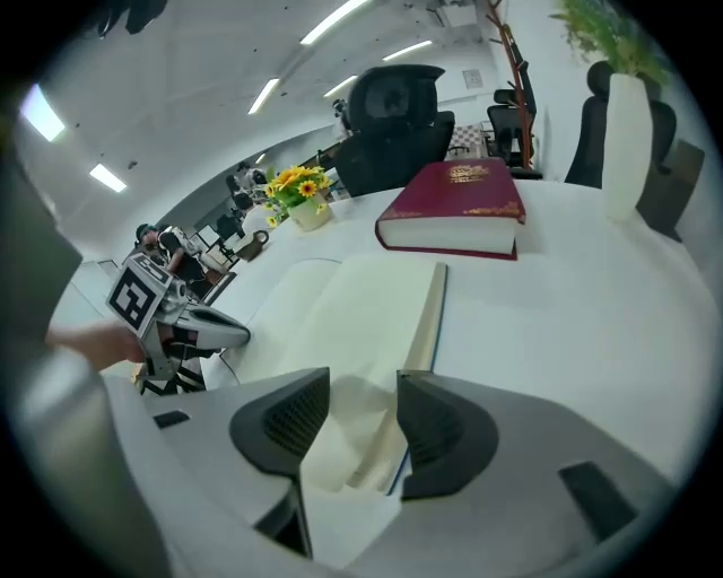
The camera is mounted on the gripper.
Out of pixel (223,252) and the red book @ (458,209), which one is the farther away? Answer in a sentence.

Between pixel (223,252) and the red book @ (458,209), the one lying at greater depth is pixel (223,252).

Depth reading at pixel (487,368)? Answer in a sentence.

The distance from the camera to pixel (487,368) is 9.9 cm.

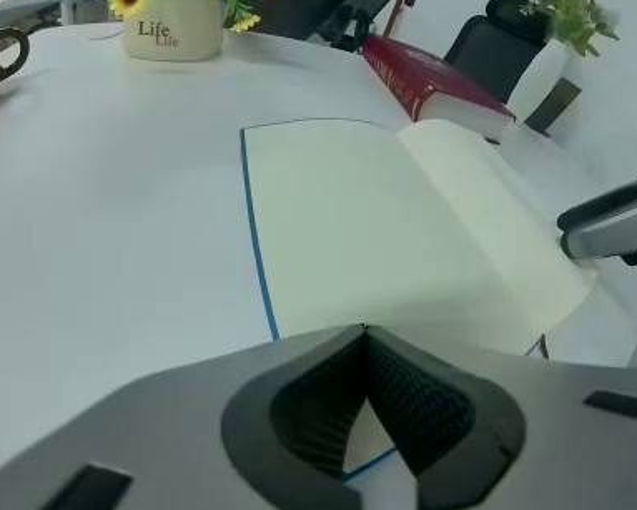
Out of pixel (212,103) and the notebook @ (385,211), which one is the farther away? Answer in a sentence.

Between pixel (212,103) and the notebook @ (385,211), the one lying at greater depth is pixel (212,103).

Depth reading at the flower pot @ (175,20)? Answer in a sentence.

The distance from the camera to the flower pot @ (175,20) is 17.9 cm.

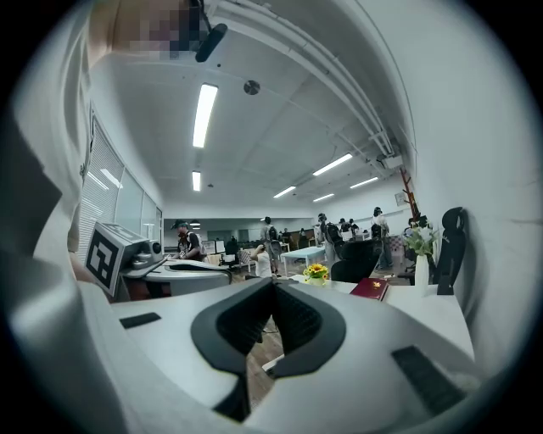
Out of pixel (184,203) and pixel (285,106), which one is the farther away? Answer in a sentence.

Between pixel (184,203) and pixel (285,106), the one lying at greater depth is pixel (184,203).

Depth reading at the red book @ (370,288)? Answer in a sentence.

The distance from the camera to the red book @ (370,288) is 53.3 cm.

